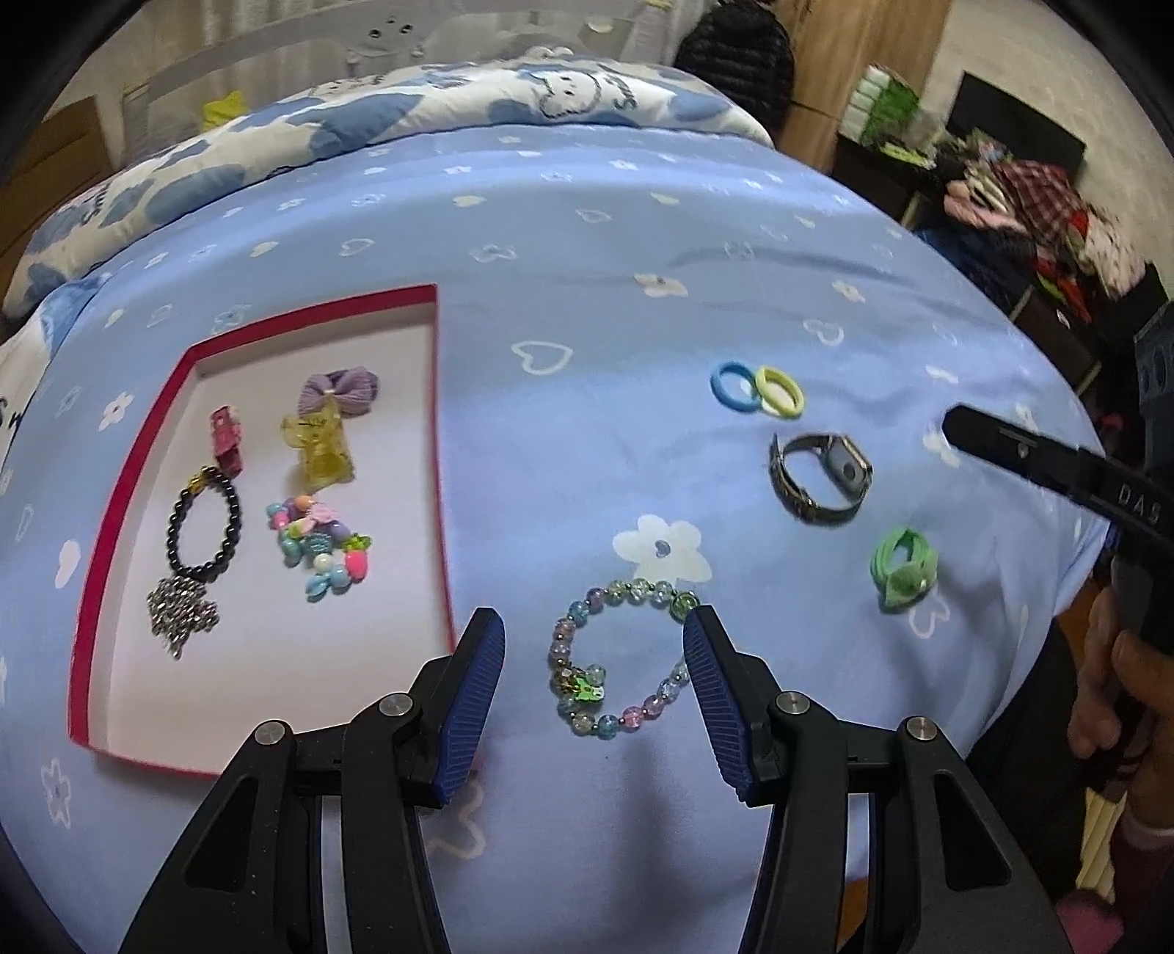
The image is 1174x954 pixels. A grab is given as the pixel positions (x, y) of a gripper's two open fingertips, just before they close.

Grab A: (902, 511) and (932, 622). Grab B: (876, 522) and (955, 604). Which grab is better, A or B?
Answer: A

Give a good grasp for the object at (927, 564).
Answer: [[853, 558], [946, 570]]

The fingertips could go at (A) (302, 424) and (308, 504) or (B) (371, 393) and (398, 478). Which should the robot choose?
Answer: A

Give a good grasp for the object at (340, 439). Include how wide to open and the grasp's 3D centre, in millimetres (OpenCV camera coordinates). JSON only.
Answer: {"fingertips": [[280, 474], [371, 434]], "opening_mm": 54, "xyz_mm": [-137, -25, 200]}

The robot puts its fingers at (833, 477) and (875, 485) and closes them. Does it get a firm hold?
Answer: Yes

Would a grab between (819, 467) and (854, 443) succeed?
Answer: Yes

